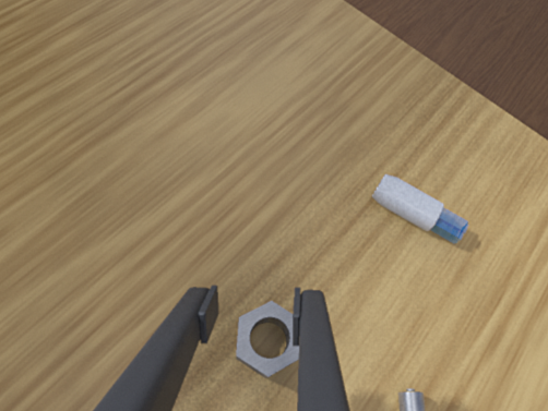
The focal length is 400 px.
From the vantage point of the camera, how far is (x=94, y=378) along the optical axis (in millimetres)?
161

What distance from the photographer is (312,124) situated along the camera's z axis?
22.7cm

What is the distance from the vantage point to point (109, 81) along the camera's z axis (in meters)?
0.23

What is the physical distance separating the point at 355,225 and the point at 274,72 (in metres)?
0.10

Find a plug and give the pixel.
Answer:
(419, 208)

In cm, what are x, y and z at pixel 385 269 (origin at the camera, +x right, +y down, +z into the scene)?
(5.5, 3.1, 19.2)

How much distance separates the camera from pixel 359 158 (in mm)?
220

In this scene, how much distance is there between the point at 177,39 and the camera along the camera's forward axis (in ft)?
0.80

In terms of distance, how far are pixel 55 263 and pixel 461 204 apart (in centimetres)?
20.0

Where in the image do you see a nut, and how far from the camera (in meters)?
[272,317], 0.166 meters

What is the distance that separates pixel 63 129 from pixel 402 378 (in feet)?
0.66

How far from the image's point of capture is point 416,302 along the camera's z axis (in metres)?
0.19

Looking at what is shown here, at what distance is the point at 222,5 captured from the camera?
26.1 centimetres

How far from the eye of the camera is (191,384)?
16.3cm

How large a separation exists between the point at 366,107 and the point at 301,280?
0.11m

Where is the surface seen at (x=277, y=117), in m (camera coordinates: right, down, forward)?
(0.003, -0.049, 0.227)
